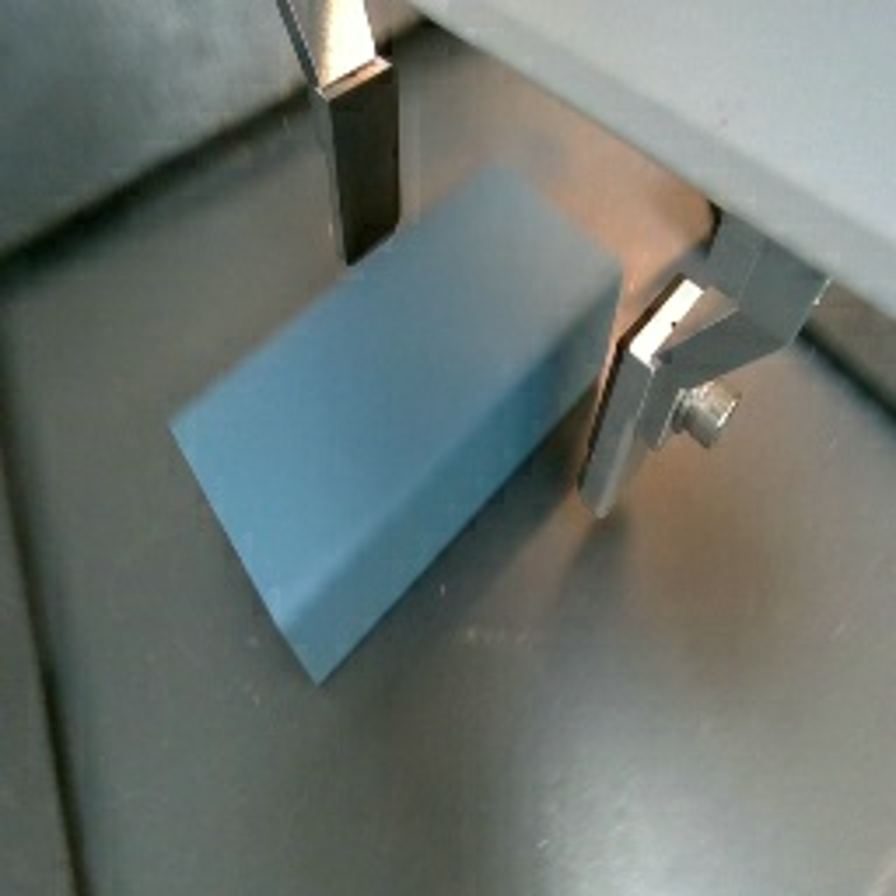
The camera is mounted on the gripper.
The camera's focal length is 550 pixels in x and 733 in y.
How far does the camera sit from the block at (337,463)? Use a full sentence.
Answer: Measured from the camera, the block at (337,463) is 11.4 centimeters away.
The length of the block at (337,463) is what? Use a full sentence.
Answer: In real life, the block at (337,463) is about 9.9 centimeters long.
